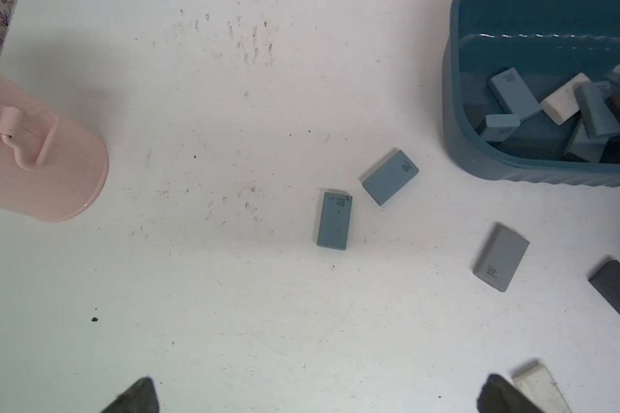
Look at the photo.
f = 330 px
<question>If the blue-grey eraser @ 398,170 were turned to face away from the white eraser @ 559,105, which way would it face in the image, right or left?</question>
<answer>left</answer>
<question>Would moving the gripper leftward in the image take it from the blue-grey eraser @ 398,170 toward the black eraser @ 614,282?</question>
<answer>no</answer>
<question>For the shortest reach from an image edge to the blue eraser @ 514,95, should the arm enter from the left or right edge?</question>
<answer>right</answer>
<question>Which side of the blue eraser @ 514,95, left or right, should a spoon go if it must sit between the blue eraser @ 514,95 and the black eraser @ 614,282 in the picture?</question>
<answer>right</answer>
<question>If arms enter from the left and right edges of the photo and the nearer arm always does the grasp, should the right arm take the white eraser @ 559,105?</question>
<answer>yes</answer>
